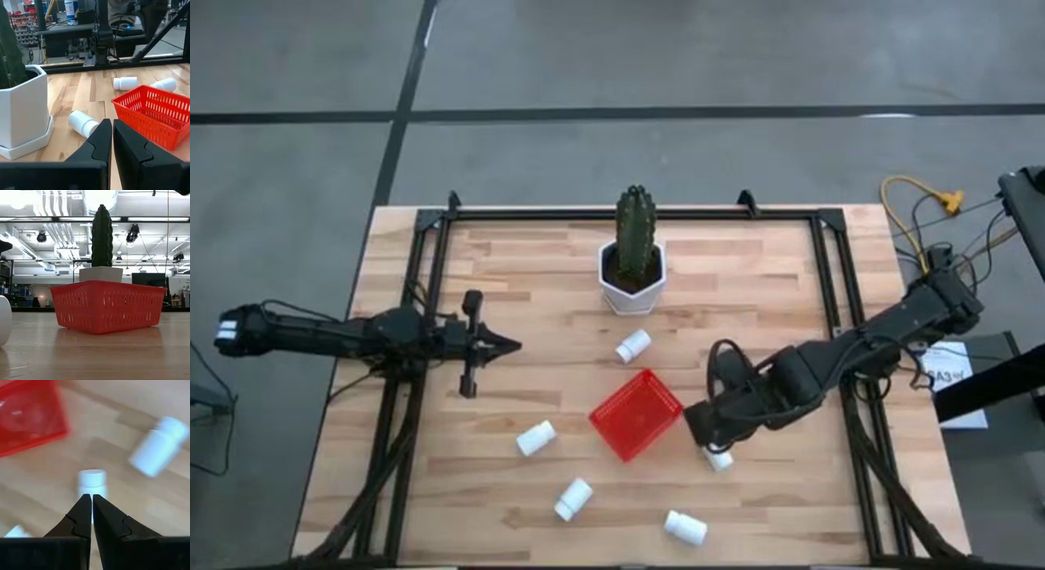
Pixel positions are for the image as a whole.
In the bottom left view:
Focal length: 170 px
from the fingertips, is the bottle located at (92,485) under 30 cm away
Yes.

